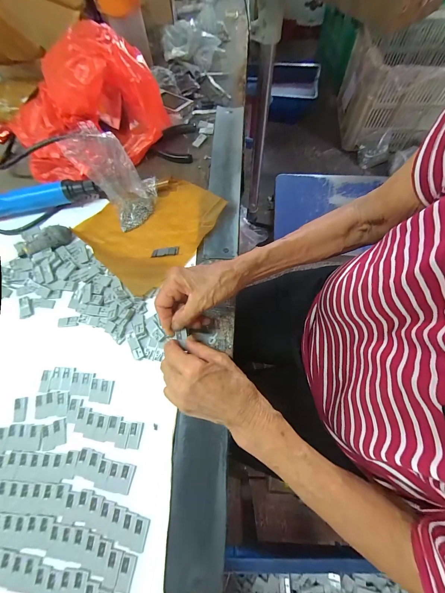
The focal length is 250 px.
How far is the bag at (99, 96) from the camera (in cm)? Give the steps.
Opposite edges: (139, 52), (34, 178)
Physical size: about 27.2 cm
Size in the image = sqrt((139 - 34)^2 + (178 - 52)^2) = 164 px
Depth = focal length * physical size / size in the image = 250 * 27.2 / 164 = 41.5 cm
